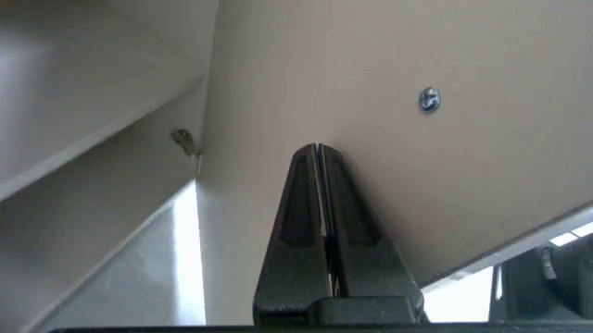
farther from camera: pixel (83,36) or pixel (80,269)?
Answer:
pixel (80,269)
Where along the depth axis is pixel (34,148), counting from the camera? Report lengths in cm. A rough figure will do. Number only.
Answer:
28
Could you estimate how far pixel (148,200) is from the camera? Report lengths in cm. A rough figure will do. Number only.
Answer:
56
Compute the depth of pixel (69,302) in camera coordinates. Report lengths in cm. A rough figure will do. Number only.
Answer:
54
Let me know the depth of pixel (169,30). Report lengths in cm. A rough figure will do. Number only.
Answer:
41
